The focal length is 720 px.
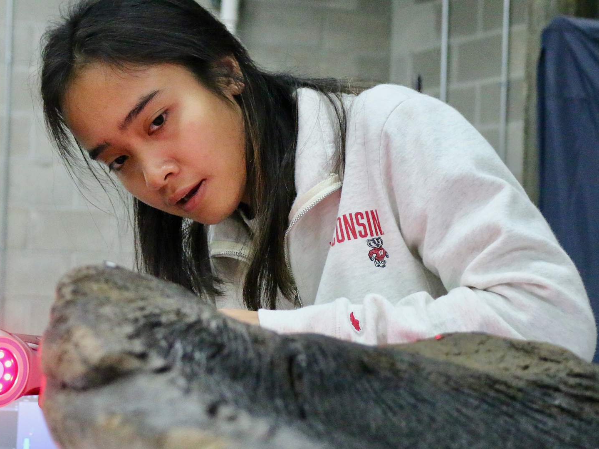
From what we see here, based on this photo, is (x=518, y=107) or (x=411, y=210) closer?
(x=411, y=210)

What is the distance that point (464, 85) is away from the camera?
257 cm

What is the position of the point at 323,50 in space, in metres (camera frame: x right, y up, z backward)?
(0.09, 0.68, -2.82)

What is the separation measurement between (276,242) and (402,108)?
0.25 metres

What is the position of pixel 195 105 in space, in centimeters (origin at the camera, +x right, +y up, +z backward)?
(-14, 16, -94)

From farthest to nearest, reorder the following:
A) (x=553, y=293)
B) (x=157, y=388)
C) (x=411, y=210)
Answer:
(x=411, y=210), (x=553, y=293), (x=157, y=388)

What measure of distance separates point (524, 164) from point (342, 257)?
1480mm

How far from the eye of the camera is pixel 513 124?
95.5 inches

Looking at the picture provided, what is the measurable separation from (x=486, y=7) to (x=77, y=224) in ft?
5.34

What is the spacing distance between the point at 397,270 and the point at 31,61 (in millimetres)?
1947

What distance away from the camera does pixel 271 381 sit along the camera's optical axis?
0.31 m

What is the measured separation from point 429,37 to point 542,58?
2.59ft

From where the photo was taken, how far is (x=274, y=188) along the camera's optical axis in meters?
0.98

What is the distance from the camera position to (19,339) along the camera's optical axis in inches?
27.7

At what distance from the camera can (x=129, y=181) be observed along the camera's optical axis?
3.28 feet

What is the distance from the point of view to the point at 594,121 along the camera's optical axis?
75.6 inches

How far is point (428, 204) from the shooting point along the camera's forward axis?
0.82 metres

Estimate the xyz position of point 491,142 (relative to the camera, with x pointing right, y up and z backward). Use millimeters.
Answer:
(659, 282, -2484)

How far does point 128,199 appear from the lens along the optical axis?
181cm

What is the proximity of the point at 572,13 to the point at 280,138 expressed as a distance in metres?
1.55

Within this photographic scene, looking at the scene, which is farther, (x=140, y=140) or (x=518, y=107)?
(x=518, y=107)

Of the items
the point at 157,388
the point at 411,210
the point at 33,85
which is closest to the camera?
the point at 157,388

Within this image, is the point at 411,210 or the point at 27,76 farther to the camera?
the point at 27,76
